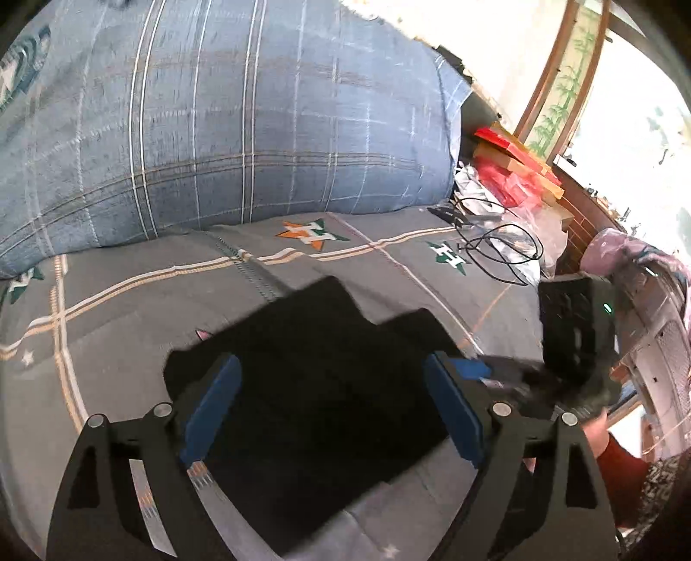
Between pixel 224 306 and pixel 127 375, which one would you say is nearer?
pixel 127 375

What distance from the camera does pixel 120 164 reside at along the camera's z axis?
22.0 centimetres

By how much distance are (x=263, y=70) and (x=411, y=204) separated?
0.492 m

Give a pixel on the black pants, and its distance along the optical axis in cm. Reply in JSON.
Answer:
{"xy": [311, 388], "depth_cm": 20.9}

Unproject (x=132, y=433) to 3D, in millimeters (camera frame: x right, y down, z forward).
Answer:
(-64, 48, 56)

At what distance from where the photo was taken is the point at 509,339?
1.202ft

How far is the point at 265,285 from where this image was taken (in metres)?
0.285

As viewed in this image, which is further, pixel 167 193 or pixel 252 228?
pixel 252 228

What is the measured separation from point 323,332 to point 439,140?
629mm

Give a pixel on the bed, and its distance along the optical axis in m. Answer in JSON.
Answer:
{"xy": [129, 311], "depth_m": 0.206}

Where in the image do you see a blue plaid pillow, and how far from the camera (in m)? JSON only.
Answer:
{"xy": [237, 116], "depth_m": 0.296}

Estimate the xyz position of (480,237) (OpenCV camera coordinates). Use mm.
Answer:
(360, -107, 573)

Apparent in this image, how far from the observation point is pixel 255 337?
0.233 m

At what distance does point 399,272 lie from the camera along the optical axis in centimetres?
38.3

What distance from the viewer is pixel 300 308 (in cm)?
27.1

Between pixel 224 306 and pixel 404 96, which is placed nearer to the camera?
pixel 224 306

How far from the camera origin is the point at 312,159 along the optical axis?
1.337 ft

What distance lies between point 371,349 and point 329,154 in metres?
0.335

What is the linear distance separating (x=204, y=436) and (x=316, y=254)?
0.304 metres

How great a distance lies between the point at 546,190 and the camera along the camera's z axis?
2.109ft
